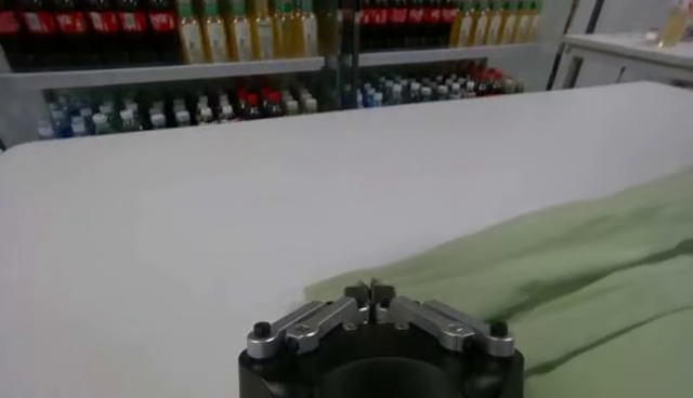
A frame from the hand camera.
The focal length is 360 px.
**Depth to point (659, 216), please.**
372 mm

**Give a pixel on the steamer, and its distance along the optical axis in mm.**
I don't see any steamer in this image.

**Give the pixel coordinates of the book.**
I can't tell, because I don't see any book.

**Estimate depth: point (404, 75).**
1600 mm

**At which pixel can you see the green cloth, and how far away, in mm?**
(521, 276), 290 mm

